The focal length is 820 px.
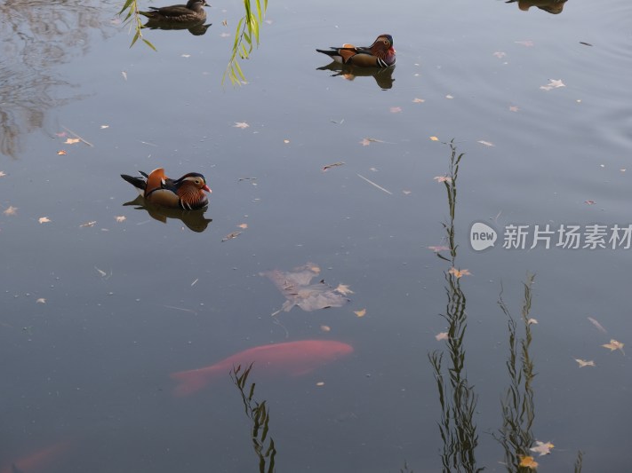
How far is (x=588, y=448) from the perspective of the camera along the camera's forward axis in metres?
4.62

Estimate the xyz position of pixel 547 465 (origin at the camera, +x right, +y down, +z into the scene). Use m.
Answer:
(1.26, 1.25, 4.46)

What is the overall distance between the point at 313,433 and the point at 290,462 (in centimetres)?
27

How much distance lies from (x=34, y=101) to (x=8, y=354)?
4256mm

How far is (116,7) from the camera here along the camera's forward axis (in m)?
11.7

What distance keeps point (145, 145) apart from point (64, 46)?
3.25 meters

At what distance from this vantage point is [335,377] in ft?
17.0

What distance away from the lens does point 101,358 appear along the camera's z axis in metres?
5.39

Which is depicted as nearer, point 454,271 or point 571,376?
point 571,376

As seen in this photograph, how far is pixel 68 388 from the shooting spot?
514 centimetres

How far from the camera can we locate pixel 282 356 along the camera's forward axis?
5.33 metres

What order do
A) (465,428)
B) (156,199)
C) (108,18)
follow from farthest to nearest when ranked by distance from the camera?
(108,18)
(156,199)
(465,428)

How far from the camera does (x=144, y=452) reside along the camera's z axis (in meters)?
4.67

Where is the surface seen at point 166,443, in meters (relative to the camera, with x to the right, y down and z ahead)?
(-0.87, 1.20, 4.72)

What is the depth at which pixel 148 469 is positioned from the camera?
4554 millimetres

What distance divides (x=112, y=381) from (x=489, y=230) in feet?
10.4

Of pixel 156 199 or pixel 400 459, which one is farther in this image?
pixel 156 199

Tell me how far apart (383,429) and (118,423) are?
5.19ft

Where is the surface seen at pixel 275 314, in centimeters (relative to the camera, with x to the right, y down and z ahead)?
(-29, 55, 574)

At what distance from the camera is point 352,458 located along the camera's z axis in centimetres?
459

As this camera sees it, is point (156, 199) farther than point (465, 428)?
Yes

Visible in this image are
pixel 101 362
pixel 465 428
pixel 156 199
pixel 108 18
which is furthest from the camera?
pixel 108 18

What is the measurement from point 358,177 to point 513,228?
152 cm
